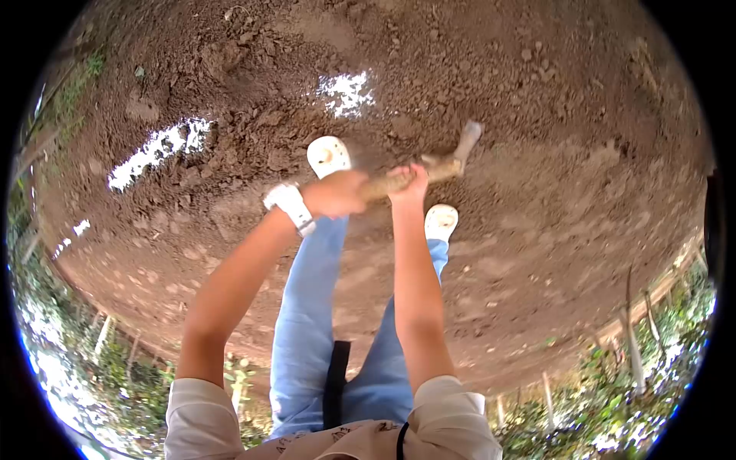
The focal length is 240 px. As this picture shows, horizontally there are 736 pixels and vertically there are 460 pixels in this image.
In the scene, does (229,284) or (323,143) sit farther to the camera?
(323,143)

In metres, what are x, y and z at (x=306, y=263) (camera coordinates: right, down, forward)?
(-0.112, 0.063, 0.438)

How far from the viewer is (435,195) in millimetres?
769

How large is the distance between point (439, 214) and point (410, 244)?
453 millimetres

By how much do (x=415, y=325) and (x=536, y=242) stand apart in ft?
3.275

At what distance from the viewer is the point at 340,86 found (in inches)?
22.93

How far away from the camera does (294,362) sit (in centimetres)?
34.5

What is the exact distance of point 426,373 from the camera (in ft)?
0.810

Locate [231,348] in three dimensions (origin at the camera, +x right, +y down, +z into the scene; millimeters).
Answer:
(-1509, 1333, 2119)

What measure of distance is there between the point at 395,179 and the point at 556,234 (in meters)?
1.038

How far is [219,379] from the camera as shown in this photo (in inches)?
7.06

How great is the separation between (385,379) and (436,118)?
25.38 inches

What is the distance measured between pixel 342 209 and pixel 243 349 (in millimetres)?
2578

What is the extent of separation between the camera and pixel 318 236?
0.462 meters

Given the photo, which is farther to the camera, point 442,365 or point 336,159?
point 336,159

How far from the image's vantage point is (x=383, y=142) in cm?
63.0

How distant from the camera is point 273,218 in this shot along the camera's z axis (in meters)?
0.225

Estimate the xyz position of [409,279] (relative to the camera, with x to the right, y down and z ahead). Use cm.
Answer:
(6.6, 7.3, 34.1)

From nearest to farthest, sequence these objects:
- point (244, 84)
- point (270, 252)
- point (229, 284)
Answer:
point (229, 284)
point (270, 252)
point (244, 84)

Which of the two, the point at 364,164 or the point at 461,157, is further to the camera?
the point at 364,164

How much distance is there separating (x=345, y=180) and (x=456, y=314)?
132.1cm

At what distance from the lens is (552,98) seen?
0.488 meters

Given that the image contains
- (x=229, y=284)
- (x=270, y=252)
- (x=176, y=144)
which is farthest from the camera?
(x=176, y=144)
